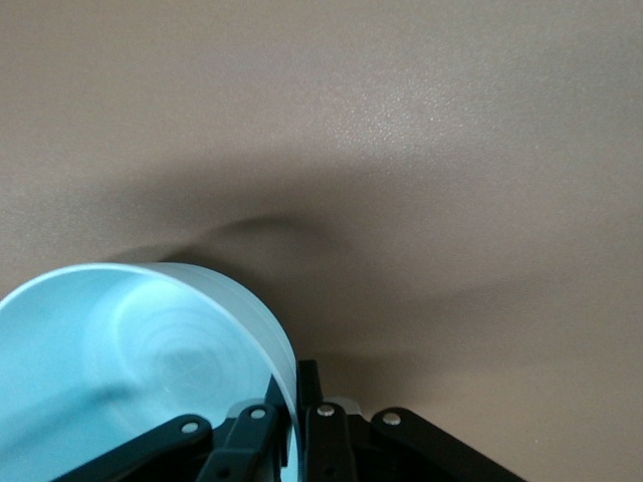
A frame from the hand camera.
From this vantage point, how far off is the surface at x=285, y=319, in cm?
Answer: 16.8 centimetres
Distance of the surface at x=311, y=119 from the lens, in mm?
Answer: 152 millimetres
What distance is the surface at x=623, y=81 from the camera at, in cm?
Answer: 14.7 centimetres
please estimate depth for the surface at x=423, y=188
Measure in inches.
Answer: 6.1 inches
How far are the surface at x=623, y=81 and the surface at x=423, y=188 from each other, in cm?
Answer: 8.5 centimetres
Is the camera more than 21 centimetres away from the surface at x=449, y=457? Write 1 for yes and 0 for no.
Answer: 0
